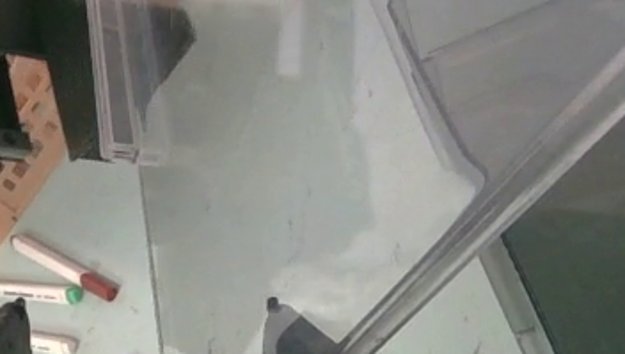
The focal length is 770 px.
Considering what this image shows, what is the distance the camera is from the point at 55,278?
1.876 ft

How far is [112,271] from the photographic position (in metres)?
0.558

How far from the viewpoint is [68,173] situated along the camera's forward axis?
625 mm

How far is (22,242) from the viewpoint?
593mm

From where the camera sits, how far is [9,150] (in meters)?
0.278

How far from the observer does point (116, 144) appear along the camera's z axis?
0.271 metres

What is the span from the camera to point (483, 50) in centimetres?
35.0

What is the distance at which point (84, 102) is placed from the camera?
0.285 meters

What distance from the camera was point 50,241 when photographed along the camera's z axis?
1.948 ft
